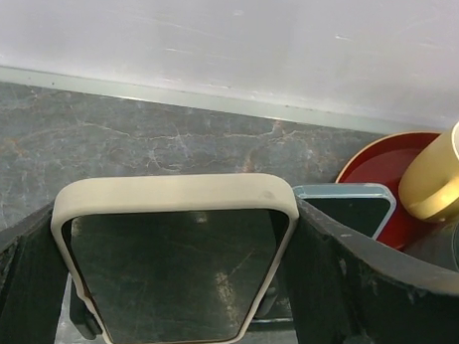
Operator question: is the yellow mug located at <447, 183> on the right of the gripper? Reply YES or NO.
YES
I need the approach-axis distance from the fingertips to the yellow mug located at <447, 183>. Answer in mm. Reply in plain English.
For the fingertips to be even with the yellow mug located at <447, 183>, the arm must advance 110 millimeters.
